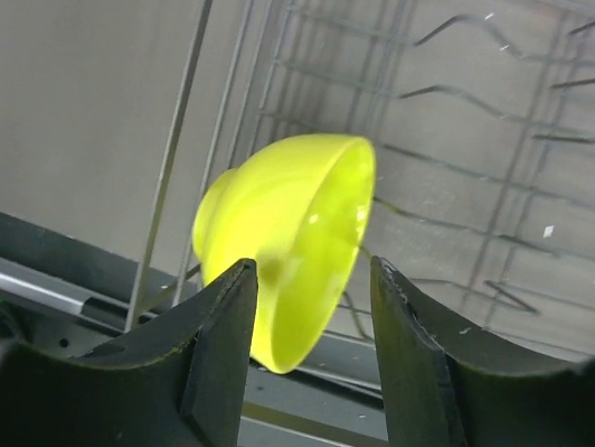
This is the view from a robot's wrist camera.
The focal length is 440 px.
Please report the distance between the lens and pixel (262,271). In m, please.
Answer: 0.16
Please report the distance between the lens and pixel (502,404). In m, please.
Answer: 0.05
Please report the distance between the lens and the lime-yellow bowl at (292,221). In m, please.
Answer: 0.15
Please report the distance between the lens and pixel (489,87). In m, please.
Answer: 0.26
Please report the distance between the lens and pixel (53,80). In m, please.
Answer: 0.26
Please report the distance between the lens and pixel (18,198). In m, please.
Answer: 0.28
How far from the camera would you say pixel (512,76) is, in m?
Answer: 0.26
